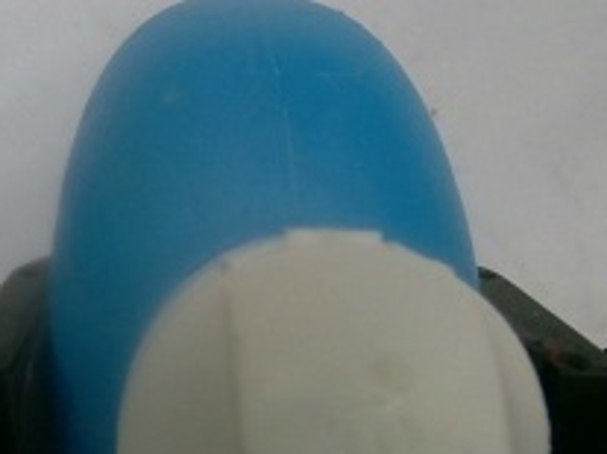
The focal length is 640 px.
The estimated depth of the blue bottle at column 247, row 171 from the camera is 0.07 m.
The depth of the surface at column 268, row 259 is 0.06 m.
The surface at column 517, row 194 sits 0.27 m from the camera.
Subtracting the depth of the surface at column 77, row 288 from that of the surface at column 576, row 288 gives 0.20 m.
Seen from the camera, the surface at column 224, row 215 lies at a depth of 0.07 m.
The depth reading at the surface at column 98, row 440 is 0.07 m.
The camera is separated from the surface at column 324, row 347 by 0.06 m.
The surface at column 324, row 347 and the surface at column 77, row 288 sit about 0.04 m from each other.
